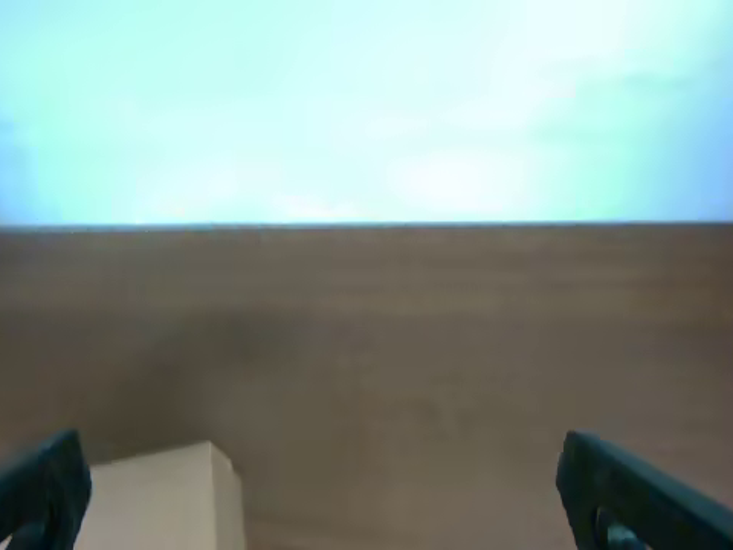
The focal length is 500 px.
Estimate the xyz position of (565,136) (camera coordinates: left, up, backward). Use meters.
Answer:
(-0.215, 0.150, -0.555)

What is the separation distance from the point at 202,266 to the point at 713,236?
62.3 cm

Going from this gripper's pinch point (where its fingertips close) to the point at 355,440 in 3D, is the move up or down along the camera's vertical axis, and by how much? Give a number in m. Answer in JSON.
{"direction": "down", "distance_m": 0.122}

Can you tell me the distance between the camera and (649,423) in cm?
46.9

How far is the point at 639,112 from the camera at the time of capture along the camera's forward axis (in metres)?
0.530

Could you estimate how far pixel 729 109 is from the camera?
0.523m

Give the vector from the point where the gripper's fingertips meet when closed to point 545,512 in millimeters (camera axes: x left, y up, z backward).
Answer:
(-156, -163, -328)

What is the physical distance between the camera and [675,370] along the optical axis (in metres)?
0.503

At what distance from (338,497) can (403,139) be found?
0.380 metres

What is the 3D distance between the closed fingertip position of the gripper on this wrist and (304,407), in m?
0.414

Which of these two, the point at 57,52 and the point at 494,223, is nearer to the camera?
the point at 57,52

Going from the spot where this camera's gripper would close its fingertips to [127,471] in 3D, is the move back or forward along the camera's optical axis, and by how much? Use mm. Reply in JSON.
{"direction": "forward", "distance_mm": 254}

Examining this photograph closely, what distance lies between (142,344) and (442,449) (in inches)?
13.70

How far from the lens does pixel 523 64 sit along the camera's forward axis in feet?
1.636

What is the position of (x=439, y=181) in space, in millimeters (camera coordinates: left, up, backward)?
(-86, 114, -610)

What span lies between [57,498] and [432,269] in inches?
21.27

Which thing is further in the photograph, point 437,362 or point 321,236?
point 321,236

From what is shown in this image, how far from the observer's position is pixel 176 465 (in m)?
0.351

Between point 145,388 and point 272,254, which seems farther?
point 272,254

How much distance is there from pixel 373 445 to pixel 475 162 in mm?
336

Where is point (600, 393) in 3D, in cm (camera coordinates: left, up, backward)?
(-22.2, -11.3, -49.0)

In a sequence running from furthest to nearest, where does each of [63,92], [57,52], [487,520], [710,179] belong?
[710,179] → [63,92] → [57,52] → [487,520]

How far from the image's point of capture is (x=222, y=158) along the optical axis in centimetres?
60.2

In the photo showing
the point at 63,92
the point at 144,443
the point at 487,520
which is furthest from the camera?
the point at 63,92

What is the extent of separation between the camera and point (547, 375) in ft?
1.659

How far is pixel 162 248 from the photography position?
25.66 inches

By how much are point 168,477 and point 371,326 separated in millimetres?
271
